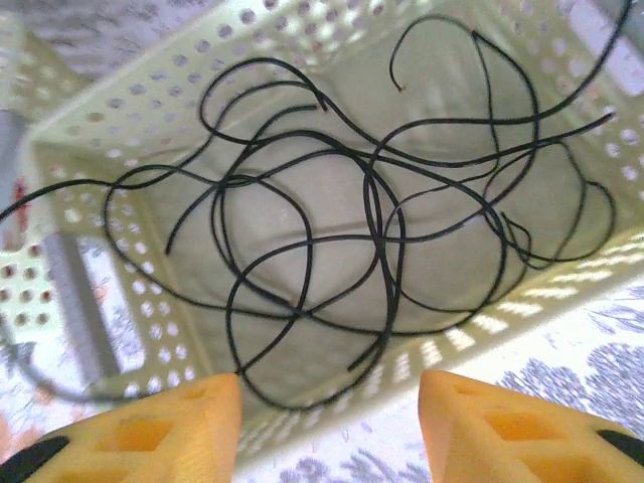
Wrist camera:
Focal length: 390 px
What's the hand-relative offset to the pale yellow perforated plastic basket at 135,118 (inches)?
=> Left: 4.6 in; up: 1.5 in; forward: 7.1 in
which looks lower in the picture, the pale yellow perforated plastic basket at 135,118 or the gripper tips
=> The gripper tips
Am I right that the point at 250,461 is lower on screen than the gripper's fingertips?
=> Yes
